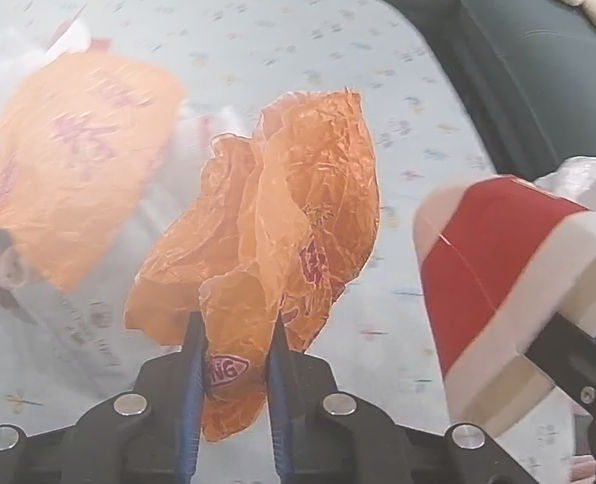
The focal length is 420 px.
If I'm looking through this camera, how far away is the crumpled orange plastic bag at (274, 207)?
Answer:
122 mm.
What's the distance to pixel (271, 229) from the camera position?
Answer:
118 mm.
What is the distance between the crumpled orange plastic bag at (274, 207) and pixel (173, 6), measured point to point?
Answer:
330 mm.
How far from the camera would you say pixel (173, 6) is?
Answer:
348 mm.
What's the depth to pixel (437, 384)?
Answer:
248 mm.
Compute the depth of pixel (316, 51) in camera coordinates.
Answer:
364 mm.
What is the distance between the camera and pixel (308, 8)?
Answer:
400 mm.
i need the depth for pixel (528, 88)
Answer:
706 mm.
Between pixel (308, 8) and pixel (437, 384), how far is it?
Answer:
373 mm.
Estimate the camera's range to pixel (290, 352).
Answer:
100 mm.
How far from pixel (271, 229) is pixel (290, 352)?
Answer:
35 mm.
